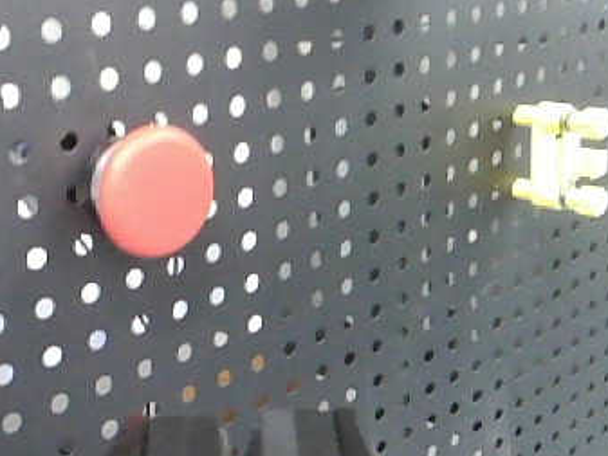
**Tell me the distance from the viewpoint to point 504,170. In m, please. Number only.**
0.397

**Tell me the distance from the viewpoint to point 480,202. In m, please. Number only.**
0.390

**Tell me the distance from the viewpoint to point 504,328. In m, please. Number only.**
0.419

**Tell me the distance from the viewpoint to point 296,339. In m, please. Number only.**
0.331

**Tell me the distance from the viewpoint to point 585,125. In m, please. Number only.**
0.364

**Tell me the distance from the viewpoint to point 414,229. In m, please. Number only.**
0.364

